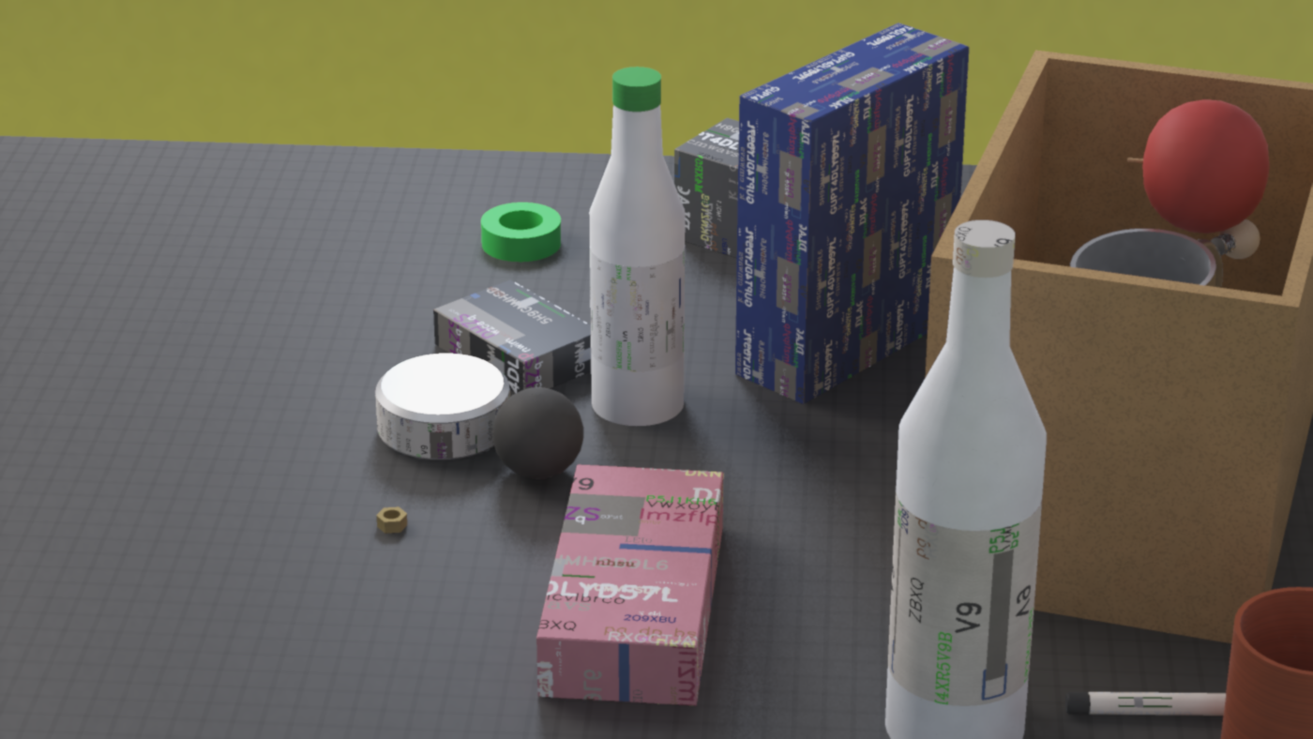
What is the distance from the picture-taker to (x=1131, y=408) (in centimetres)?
164.0

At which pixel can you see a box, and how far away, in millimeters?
(632, 586), 1670 millimeters

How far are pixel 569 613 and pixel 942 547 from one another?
233 mm

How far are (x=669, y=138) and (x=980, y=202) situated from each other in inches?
105.80

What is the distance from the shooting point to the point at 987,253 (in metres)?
1.465

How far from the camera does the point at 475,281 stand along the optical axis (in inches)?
81.85

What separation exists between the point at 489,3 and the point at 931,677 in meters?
3.372

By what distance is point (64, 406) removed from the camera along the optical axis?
192.7 centimetres

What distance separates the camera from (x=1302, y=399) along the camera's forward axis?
1.763m

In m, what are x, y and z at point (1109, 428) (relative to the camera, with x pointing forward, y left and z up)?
(1.650, -0.252, -0.033)

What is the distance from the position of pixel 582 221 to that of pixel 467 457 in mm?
344

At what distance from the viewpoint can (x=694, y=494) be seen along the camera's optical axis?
175.6cm

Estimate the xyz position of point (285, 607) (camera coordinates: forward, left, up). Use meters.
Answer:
(1.724, 0.216, -0.138)

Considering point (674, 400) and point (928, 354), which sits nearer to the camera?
point (928, 354)

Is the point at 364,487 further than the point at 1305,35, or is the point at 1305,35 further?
the point at 1305,35

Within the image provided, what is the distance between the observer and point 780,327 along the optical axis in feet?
6.287

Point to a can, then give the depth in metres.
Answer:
(440, 407), 1.856 metres

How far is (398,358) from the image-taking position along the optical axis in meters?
1.983

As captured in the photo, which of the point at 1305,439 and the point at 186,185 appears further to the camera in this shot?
the point at 186,185
